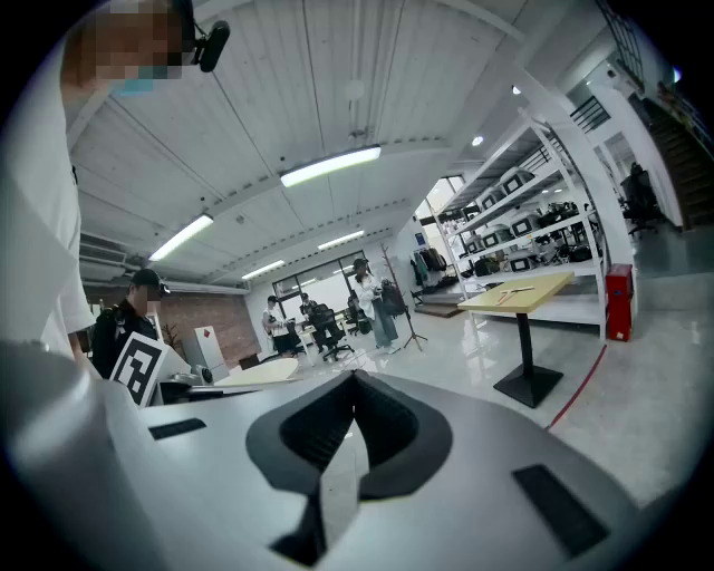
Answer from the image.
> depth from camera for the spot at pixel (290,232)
340.5 cm.
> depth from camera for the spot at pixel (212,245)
252.3 cm.
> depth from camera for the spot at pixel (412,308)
521.9 cm.
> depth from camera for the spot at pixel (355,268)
253.7 cm.
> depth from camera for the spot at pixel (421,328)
319.5 cm.
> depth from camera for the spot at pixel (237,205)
179.5 cm.
